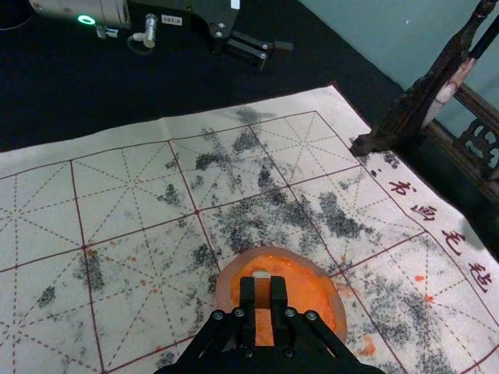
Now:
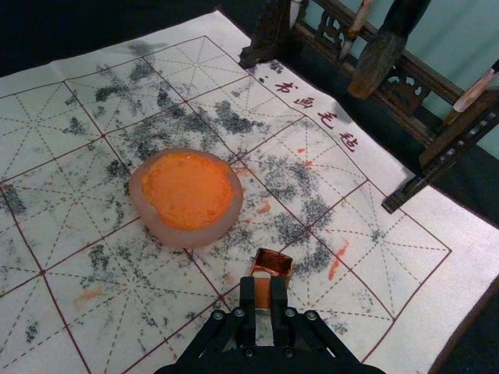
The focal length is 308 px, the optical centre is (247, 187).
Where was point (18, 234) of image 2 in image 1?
[89, 317]
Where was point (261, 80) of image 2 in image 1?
[373, 173]
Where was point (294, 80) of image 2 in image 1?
[411, 180]
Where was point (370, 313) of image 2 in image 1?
out of view
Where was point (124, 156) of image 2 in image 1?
[214, 241]
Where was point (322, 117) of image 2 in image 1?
[447, 237]
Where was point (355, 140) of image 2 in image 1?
[487, 276]
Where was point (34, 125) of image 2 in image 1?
[131, 186]
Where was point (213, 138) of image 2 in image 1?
[314, 238]
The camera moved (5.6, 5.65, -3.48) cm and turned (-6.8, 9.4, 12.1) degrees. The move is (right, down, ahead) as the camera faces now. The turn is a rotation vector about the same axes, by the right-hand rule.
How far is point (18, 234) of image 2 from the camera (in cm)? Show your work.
Same point in image 1: (89, 317)
Lens distortion: small
Corrected for the turn = (89, 317) rotated by (6.8, -9.4, -12.1) degrees = (59, 322)
Parallax in y = 322 - 234 = 88 px
Pixels from centre = 322 - 187 = 135 px
Depth = (focal length × move down - pixels from centre × move ahead) / parallax = (308 × 5.65 - 135 × (-3.48)) / 88 = (1740.2 - (-469.8)) / 88 = 2210 / 88 = 25.1 cm
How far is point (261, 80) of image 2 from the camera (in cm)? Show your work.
Same point in image 1: (373, 173)
Lens distortion: small
Corrected for the turn = (373, 173) rotated by (6.8, -9.4, -12.1) degrees = (310, 118)
Parallax in x = 310 - 261 = 49 px
Pixels from centre = 310 - 247 = 63 px
Depth = (focal length × move right - pixels from centre × move ahead) / parallax = (308 × 5.6 - 63 × (-3.48)) / 49 = (1724.8 - (-219.24)) / 49 = 1944.04 / 49 = 39.7 cm
